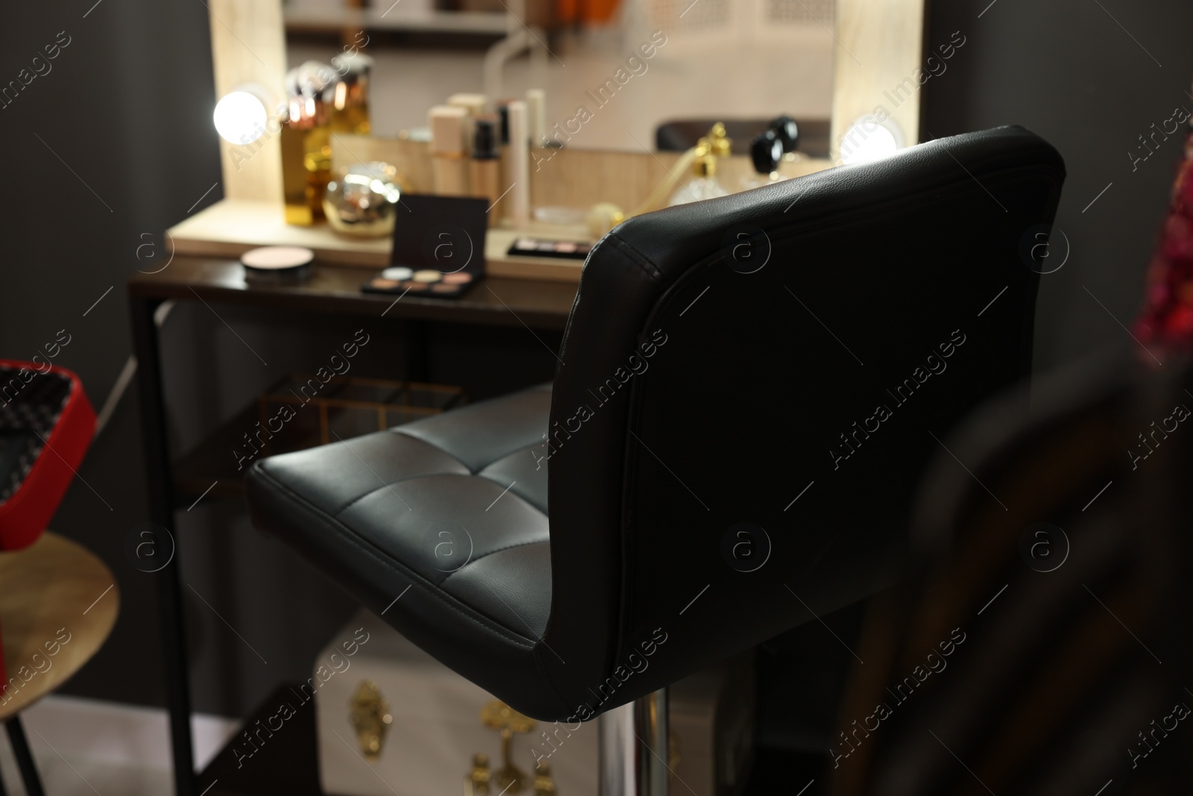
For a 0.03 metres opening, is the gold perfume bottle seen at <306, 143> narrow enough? no
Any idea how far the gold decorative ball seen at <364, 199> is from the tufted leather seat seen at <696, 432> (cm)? 68.1
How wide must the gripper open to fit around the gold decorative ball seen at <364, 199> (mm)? 80
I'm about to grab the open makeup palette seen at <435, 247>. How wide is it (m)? 0.097
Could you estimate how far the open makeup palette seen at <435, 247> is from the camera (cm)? 177.9
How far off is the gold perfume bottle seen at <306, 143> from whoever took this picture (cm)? 187.5
